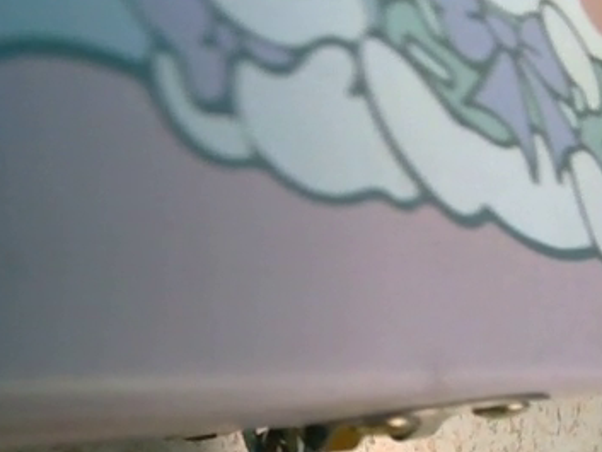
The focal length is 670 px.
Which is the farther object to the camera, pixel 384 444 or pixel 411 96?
pixel 384 444

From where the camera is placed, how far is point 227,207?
0.032 m

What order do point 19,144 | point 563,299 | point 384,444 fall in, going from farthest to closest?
1. point 384,444
2. point 563,299
3. point 19,144

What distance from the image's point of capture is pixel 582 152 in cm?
5.9

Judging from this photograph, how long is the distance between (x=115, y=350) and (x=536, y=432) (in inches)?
6.79

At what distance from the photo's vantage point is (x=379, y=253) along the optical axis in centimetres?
3.8

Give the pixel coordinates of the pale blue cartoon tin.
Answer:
[232,210]

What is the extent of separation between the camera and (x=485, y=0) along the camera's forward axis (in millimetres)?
55

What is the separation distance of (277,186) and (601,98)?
0.144ft

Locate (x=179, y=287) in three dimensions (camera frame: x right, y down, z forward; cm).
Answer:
(-0.6, 0.3, 3.1)

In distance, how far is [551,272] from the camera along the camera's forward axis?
0.163 feet

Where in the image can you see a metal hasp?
(405, 425)

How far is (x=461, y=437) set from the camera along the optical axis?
6.14 inches

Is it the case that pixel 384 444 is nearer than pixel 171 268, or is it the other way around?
pixel 171 268

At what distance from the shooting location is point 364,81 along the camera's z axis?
0.042 m

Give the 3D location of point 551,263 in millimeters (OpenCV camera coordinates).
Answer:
(18, 3, 50)

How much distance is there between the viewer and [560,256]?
0.051 meters
